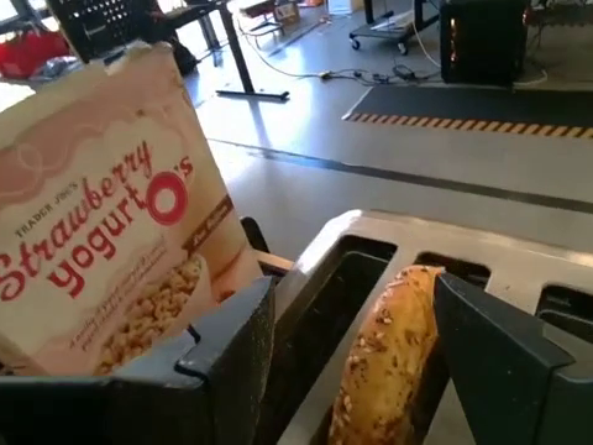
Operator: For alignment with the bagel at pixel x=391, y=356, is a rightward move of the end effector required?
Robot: yes
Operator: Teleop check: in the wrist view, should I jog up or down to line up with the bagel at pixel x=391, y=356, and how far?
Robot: 4.5 centimeters down
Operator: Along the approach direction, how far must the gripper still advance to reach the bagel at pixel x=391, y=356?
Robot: ~3.0 centimeters
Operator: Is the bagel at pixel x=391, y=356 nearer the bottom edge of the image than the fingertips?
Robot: yes
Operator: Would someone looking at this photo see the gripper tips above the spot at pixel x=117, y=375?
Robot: yes
